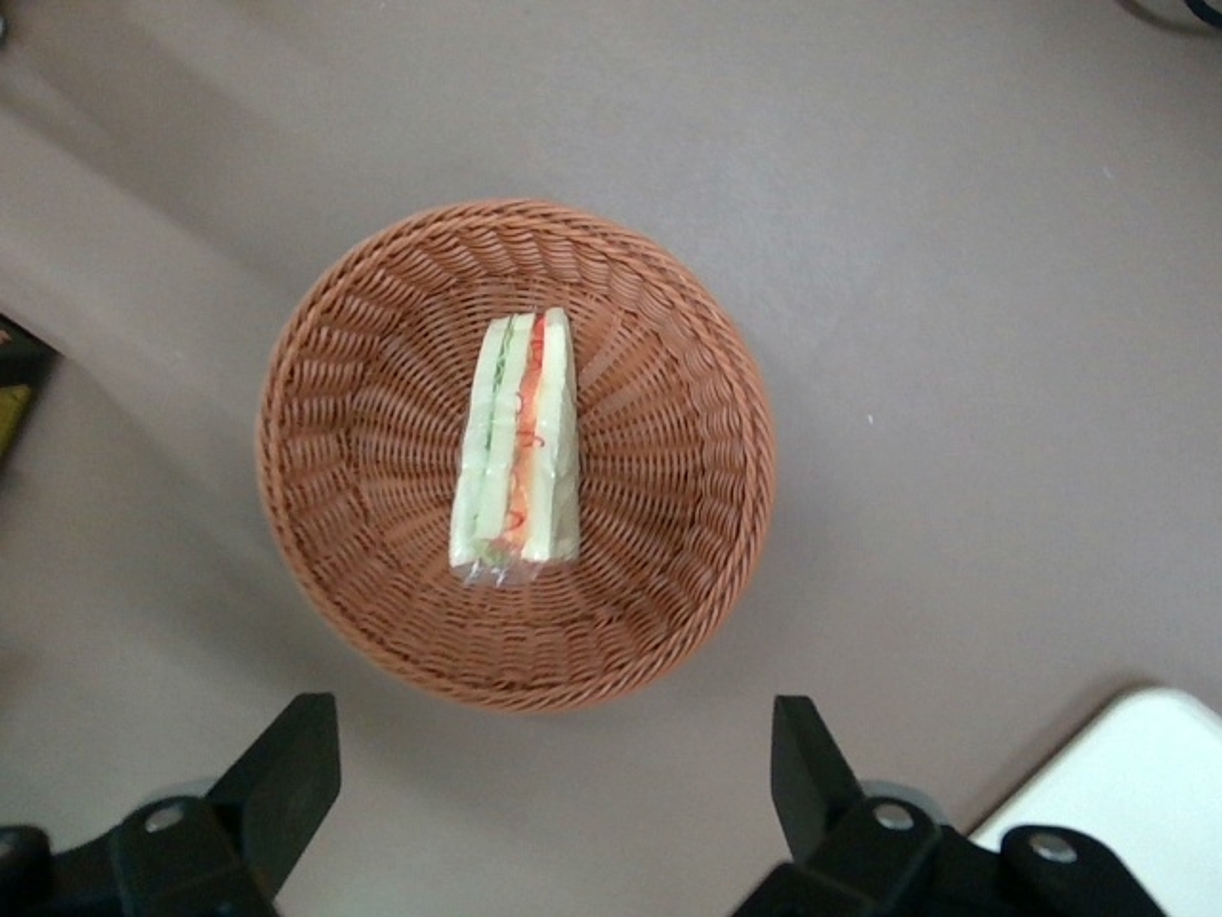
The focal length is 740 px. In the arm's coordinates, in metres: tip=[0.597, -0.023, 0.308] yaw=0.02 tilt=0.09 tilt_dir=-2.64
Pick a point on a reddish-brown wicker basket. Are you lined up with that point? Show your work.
Reddish-brown wicker basket: pixel (371, 371)
Going straight down, the gripper lands at: (630, 458)
Offset right in the image ≈ -0.158 m
Offset up in the image ≈ 0.051 m
Image right, in the arm's axes = (cos(yaw), sin(yaw)) = (cos(0.02), sin(0.02)) = (1.000, 0.020)
Image up, in the arm's axes = (-sin(yaw), cos(yaw)) = (-0.020, 1.000)
Move = offset right × image right + offset up × image up = -0.158 × (1.000, 0.020) + 0.051 × (-0.020, 1.000) = (-0.159, 0.048) m
New position = tip + move = (0.597, -0.023) + (-0.159, 0.048) = (0.438, 0.025) m
Distance to move = √((-0.159)² + 0.048²) = 0.166 m
Lined up (within 0.02 m)? 0.166 ≥ 0.02, so no
